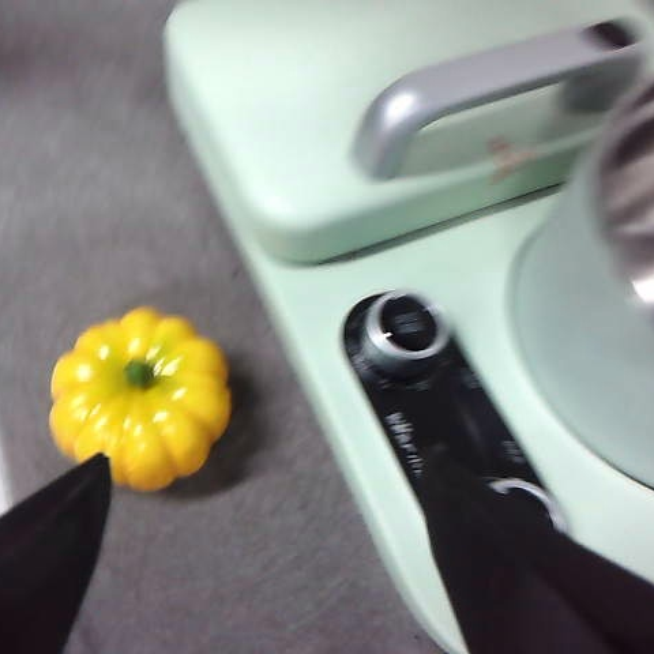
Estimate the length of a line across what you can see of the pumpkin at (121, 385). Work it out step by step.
Actual span ~ 7.9 cm
Opposite edges: (63, 355), (219, 436)
Span in the image = sqrt((219 - 63)**2 + (436 - 355)**2) = 176 px
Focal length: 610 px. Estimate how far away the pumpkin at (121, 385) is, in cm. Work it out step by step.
Depth = focal length * actual span / span in the image = 610 * 7.9 / 176 = 27.4 cm
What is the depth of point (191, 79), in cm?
30.8
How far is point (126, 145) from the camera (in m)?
0.40
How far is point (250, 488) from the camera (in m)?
0.30
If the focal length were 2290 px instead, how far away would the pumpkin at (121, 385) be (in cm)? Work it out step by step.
Depth = focal length * actual span / span in the image = 2290 * 7.9 / 176 = 102.8 cm
